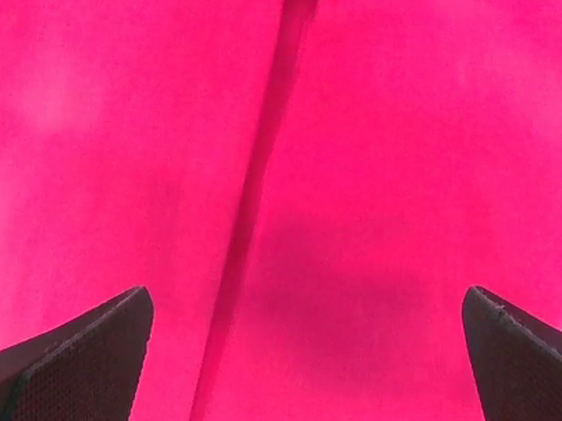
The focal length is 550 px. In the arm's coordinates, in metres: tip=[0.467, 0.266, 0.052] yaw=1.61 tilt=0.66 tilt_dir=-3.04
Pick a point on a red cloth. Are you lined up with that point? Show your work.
Red cloth: pixel (456, 68)
Going straight down, the gripper lands at: (311, 268)
Offset right in the image ≈ 0.042 m
Offset up in the image ≈ 0.062 m
Image right, in the arm's axes = (cos(yaw), sin(yaw)) = (cos(1.61), sin(1.61)) = (-0.039, 0.999)
Image up, in the arm's axes = (-sin(yaw), cos(yaw)) = (-0.999, -0.039)
Move = offset right × image right + offset up × image up = 0.042 × (-0.039, 0.999) + 0.062 × (-0.999, -0.039) = (-0.064, 0.040) m
Goal = tip + move = (0.467, 0.266) + (-0.064, 0.040) = (0.403, 0.306) m
Length of the move = √((-0.064)² + 0.040²) = 0.075 m
Lined up (within 0.02 m)? 0.075 ≥ 0.02, so no
